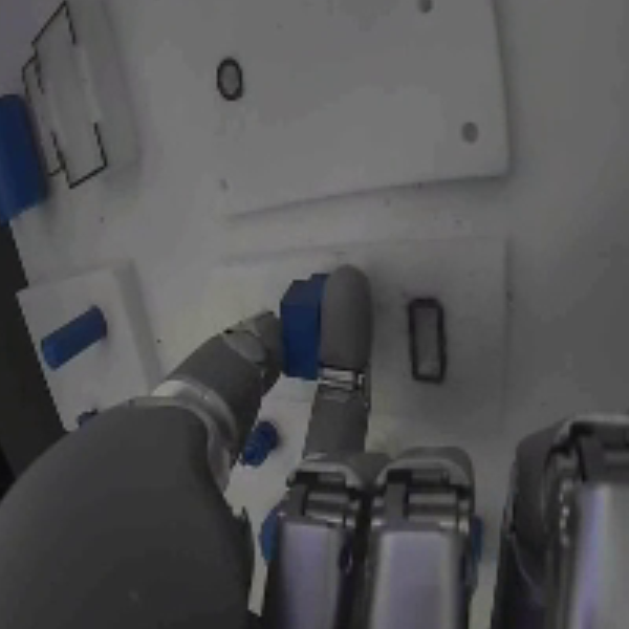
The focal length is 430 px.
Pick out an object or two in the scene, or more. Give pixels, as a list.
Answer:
- small blue peg [316,325]

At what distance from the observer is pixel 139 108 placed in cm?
18.5

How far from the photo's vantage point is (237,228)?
17.9 cm

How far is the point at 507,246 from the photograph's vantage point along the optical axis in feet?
0.418

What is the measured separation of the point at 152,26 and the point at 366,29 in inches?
3.95

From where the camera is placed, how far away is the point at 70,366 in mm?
277

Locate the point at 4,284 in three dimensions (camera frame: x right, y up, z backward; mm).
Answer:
(-294, 34, -347)

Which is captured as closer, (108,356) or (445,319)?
(445,319)

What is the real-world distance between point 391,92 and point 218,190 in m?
0.076

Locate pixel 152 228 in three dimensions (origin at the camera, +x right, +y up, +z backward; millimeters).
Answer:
(-80, 37, -206)

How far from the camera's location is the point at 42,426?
409 mm

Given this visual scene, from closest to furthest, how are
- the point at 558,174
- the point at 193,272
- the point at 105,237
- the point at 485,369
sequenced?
the point at 558,174, the point at 485,369, the point at 193,272, the point at 105,237

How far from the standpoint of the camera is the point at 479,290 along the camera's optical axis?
12.8cm

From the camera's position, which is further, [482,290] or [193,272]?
[193,272]

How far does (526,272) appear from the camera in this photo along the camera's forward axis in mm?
126

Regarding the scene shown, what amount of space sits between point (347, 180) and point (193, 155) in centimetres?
7.6

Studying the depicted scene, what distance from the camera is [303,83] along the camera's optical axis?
13.6 centimetres

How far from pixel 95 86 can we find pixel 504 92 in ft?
0.539
